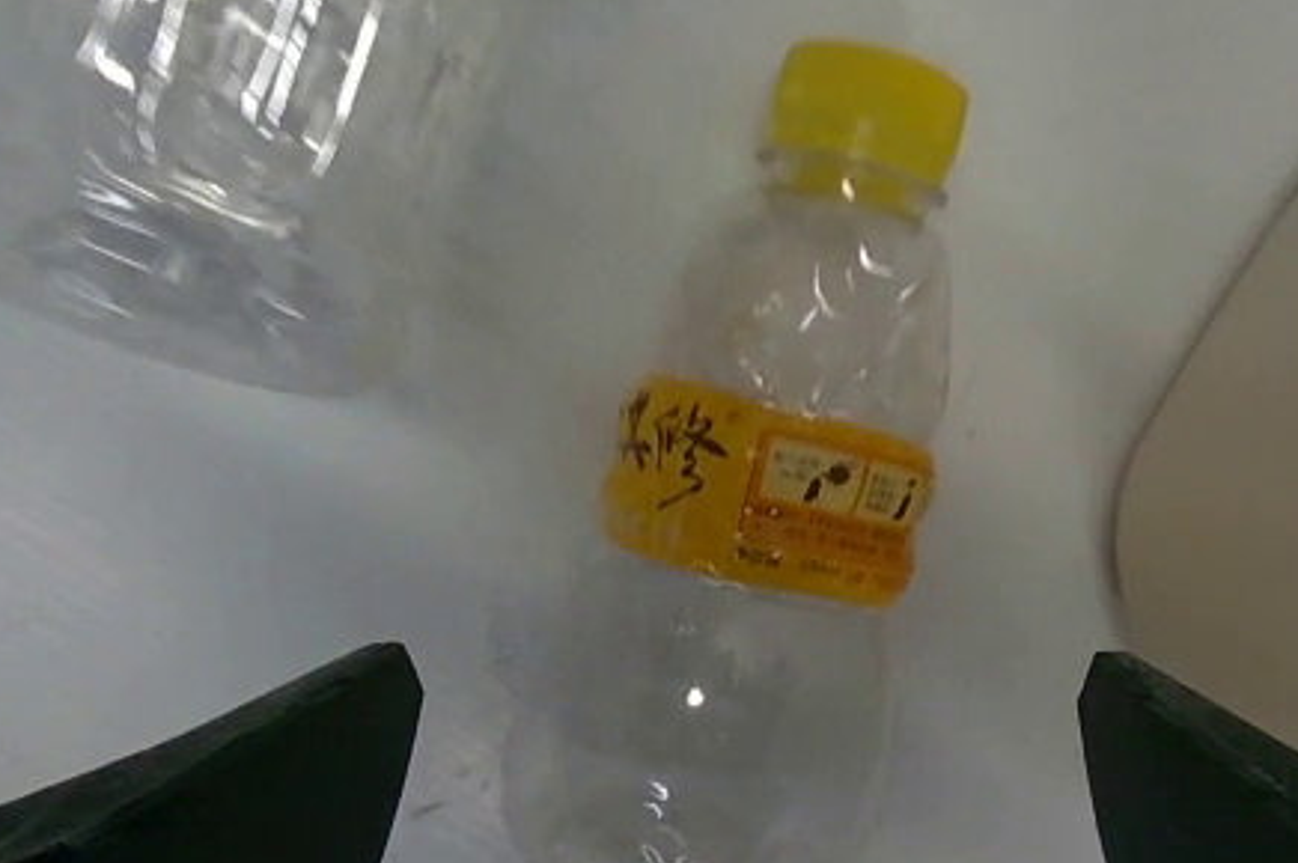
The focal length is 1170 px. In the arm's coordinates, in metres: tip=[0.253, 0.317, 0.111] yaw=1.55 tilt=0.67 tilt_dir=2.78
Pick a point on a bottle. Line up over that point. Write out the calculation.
Bottle: at (692, 757)
Going straight down, the gripper lands at: (681, 576)
Gap right in the image ≈ 0.009 m
Gap up in the image ≈ -0.055 m
Image right, in the arm's axes = (cos(yaw), sin(yaw)) = (cos(1.55), sin(1.55)) = (0.021, 1.000)
Image up, in the arm's axes = (-sin(yaw), cos(yaw)) = (-1.000, 0.021)
Move = gap right × image right + gap up × image up = 0.009 × (0.021, 1.000) + (-0.055) × (-1.000, 0.021) = (0.055, 0.008) m
Goal = tip + move = (0.253, 0.317) + (0.055, 0.008) = (0.308, 0.325) m
Distance to move = √(0.055² + 0.008²) = 0.056 m
Lined up to begin with (within 0.02 m)? 0.056 ≥ 0.02, so no
